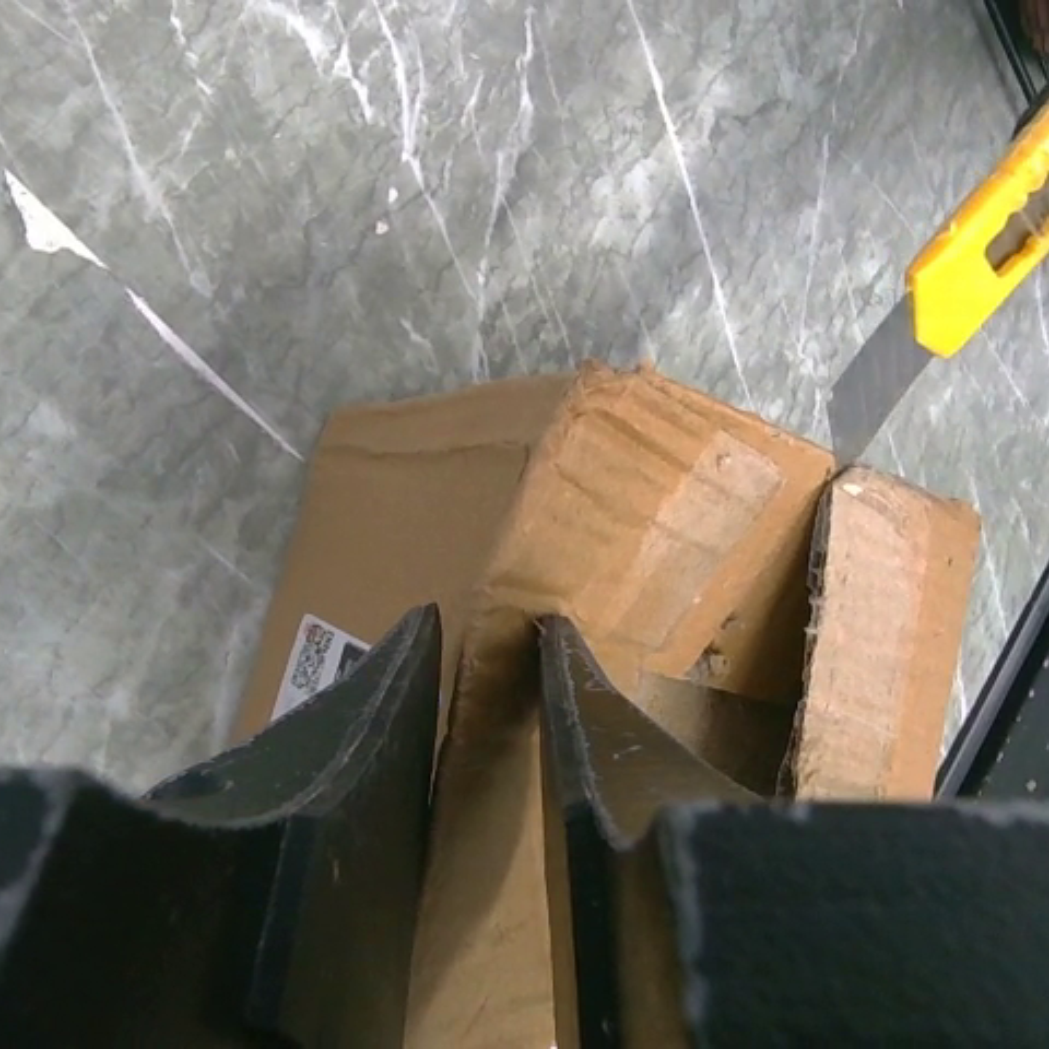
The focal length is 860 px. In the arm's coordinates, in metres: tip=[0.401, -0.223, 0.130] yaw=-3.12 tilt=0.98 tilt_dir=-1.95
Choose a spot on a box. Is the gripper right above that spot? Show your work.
Box: pixel (619, 501)
Where the gripper would land: (487, 631)
Error right in the picture ~ 0.017 m
Error up in the picture ~ 0.023 m
Picture right, in the arm's axes = (cos(yaw), sin(yaw)) = (cos(-3.12), sin(-3.12)) = (-1.000, -0.022)
Picture up, in the arm's axes = (-sin(yaw), cos(yaw)) = (0.022, -1.000)
Move = error right * picture right + error up * picture up = 0.017 * (-1.000, -0.022) + 0.023 * (0.022, -1.000) = (-0.016, -0.023) m
Goal = tip + move = (0.401, -0.223) + (-0.016, -0.023) = (0.385, -0.246) m
Length of the move = sqrt((-0.016)**2 + (-0.023)**2) = 0.028 m
Lined up (within 0.02 m)? 0.028 >= 0.02, so no
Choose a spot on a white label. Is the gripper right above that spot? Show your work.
White label: pixel (322, 654)
Where the gripper would land: (487, 631)
Error right in the picture ~ -0.014 m
Error up in the picture ~ -0.010 m
Picture right, in the arm's axes = (cos(yaw), sin(yaw)) = (cos(-3.12), sin(-3.12)) = (-1.000, -0.022)
Picture up, in the arm's axes = (-sin(yaw), cos(yaw)) = (0.022, -1.000)
Move = error right * picture right + error up * picture up = -0.014 * (-1.000, -0.022) + (-0.010) * (0.022, -1.000) = (0.014, 0.010) m
Goal = tip + move = (0.401, -0.223) + (0.014, 0.010) = (0.415, -0.213) m
Length of the move = sqrt(0.014**2 + 0.010**2) = 0.017 m
Lined up (within 0.02 m)? 0.017 < 0.02, so yes
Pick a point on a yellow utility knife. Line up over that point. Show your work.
Yellow utility knife: pixel (1002, 230)
Where the gripper would land: (487, 631)
Error right in the picture ~ 0.089 m
Error up in the picture ~ 0.075 m
Picture right, in the arm's axes = (cos(yaw), sin(yaw)) = (cos(-3.12), sin(-3.12)) = (-1.000, -0.022)
Picture up, in the arm's axes = (-sin(yaw), cos(yaw)) = (0.022, -1.000)
Move = error right * picture right + error up * picture up = 0.089 * (-1.000, -0.022) + 0.075 * (0.022, -1.000) = (-0.087, -0.077) m
Goal = tip + move = (0.401, -0.223) + (-0.087, -0.077) = (0.314, -0.300) m
Length of the move = sqrt((-0.087)**2 + (-0.077)**2) = 0.116 m
Lined up before moving (within 0.02 m)? 0.116 >= 0.02, so no
